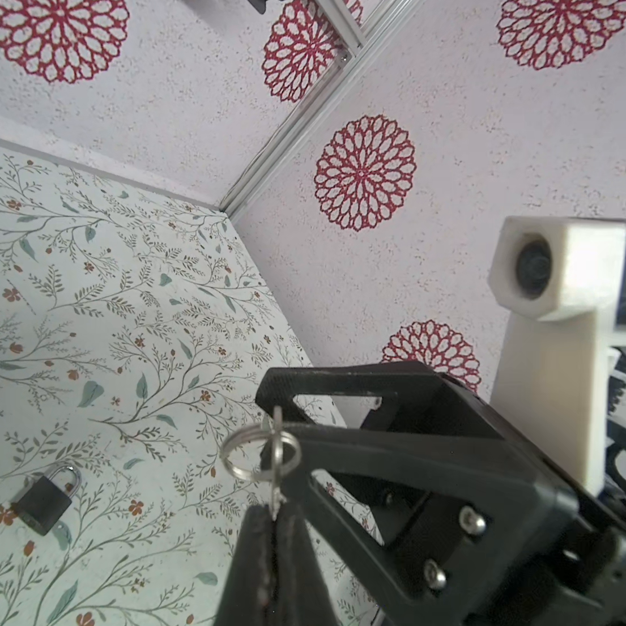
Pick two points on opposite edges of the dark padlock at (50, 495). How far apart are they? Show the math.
Actual size ≈ 3.2 cm
Edges: (34, 482), (66, 508)
Apparent size = √((66 - 34)² + (508 - 482)²) = 41 px
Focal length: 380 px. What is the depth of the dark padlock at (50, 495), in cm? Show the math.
Depth = focal length × actual size / apparent size = 380 × 3.2 / 41 = 29.7 cm
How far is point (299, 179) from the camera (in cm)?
82.2
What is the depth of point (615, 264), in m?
0.115
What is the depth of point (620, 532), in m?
0.105
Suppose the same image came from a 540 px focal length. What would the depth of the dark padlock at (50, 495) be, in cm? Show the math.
Depth = focal length × actual size / apparent size = 540 × 3.2 / 41 = 42.1 cm
